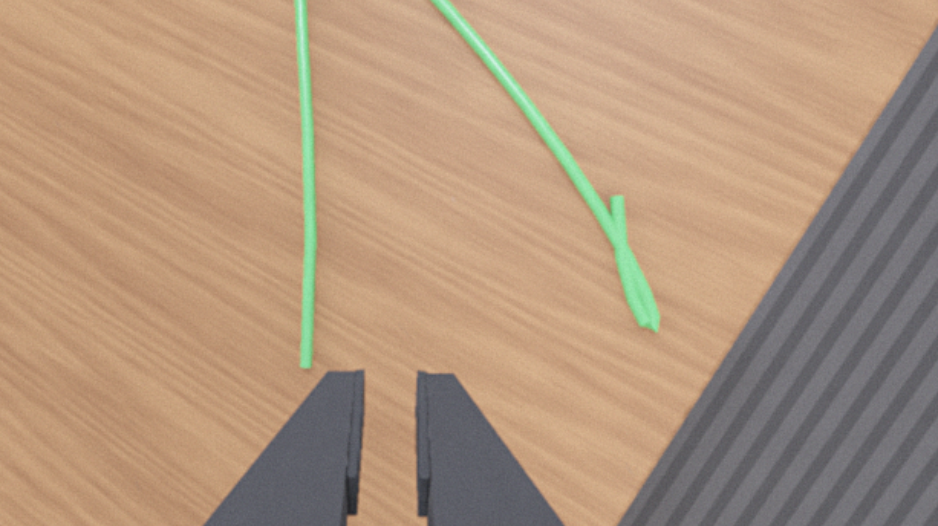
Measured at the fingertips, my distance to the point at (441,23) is 21.1 cm.
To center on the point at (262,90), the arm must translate left.
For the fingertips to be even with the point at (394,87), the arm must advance 19.8 cm.
